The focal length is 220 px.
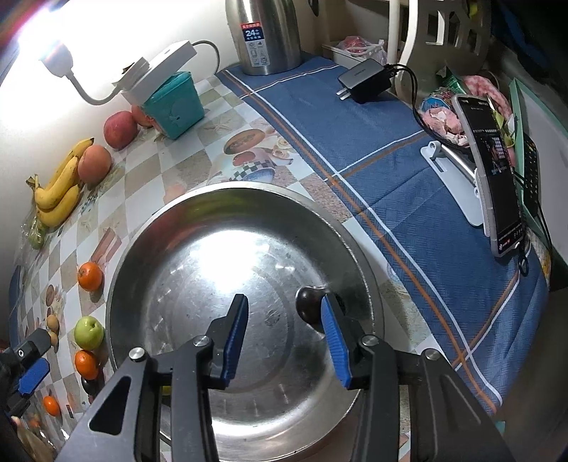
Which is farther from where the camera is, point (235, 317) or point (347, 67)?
point (347, 67)

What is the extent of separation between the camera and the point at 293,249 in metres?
0.184

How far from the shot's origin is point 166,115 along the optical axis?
23.5 centimetres

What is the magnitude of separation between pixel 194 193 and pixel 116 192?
19.4 centimetres

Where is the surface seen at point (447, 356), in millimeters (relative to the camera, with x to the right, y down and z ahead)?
(140, 96, 127)

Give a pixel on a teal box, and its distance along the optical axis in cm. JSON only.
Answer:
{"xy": [176, 107], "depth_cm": 23.7}

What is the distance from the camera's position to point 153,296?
0.185 meters

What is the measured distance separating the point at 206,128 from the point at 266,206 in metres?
0.193

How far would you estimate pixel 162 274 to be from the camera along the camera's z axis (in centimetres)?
19.2

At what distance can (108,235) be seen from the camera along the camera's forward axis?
229 millimetres

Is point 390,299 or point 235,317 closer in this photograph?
point 235,317

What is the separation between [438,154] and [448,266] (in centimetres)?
13.8

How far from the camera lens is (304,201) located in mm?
163

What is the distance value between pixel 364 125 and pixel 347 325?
24.7 centimetres

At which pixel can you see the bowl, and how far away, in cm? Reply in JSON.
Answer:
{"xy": [142, 231], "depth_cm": 17.8}

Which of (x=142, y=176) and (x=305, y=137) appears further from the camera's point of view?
(x=142, y=176)

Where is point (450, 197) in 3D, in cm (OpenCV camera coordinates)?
(18.2, -5.1, 18.2)

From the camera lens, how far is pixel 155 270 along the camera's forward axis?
7.48 inches

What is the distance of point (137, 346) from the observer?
0.162m
